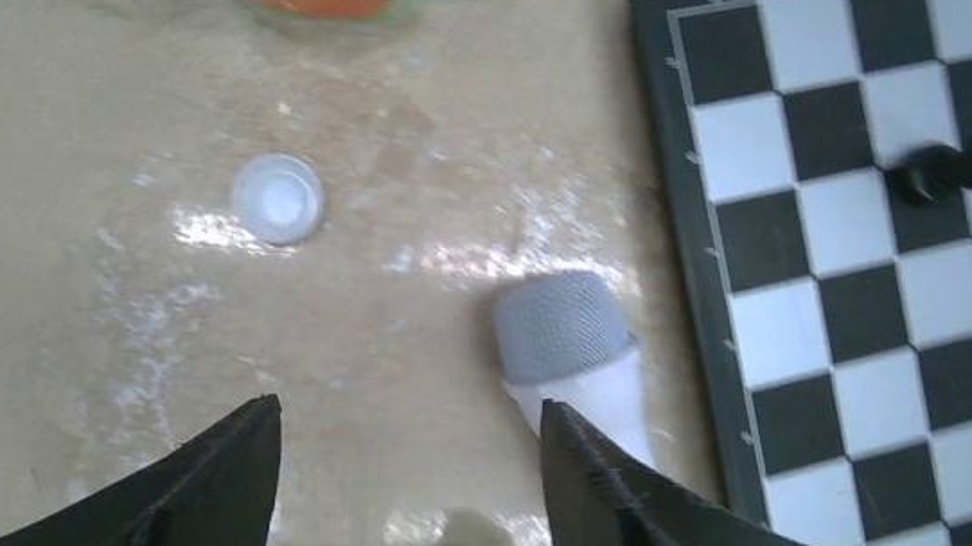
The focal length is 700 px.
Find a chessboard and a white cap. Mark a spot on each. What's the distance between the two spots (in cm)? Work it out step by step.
Chessboard: pixel (852, 308), depth ≈ 26.6 cm
White cap: pixel (277, 193), depth ≈ 24.9 cm
Offset across the image ≈ 22.0 cm
Depth offset = 26.6 − 24.9 = 1.7 cm
Distance = √(offset across the image² + depth offset²) = √(22.0² + 1.7²) = 22.1 cm
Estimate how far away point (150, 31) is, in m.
0.25
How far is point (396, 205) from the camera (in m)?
0.26
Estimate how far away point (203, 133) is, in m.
0.25
